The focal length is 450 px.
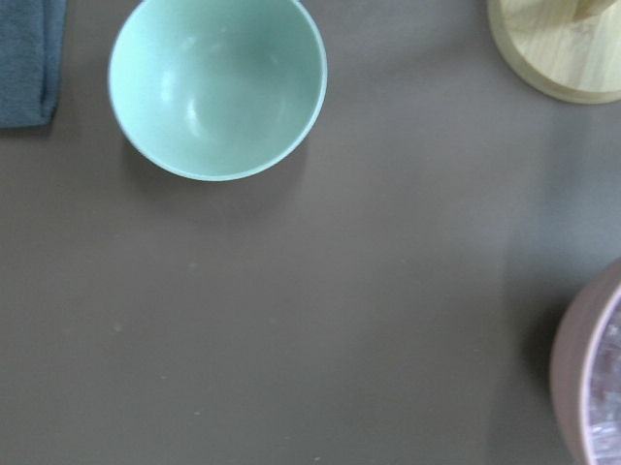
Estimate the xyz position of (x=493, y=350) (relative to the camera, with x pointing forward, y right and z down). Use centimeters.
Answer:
(32.2, 13.0, 8.6)

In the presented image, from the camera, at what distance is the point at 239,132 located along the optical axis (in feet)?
1.073

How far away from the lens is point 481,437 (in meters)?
0.318

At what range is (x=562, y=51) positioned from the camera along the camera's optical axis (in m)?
0.325

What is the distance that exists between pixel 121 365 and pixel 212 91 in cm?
20.9

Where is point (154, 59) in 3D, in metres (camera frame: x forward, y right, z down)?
(0.305, -0.107, -0.117)

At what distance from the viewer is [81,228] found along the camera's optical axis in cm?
32.7

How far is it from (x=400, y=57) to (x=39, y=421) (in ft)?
1.225

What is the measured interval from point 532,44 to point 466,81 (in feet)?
0.171

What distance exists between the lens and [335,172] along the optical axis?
33.1 centimetres

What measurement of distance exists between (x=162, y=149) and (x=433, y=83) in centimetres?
20.1

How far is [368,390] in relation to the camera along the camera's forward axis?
1.053 ft

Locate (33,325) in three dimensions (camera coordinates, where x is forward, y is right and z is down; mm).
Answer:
(322, -200, 68)

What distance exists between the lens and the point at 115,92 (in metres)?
0.278

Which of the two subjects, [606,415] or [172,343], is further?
[172,343]

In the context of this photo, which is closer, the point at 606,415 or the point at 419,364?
the point at 606,415

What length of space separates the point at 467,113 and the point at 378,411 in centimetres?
22.7

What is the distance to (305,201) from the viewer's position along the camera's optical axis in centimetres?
32.9

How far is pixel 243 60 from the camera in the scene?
12.84 inches

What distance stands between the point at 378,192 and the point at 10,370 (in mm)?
296

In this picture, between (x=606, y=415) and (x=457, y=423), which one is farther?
(x=457, y=423)
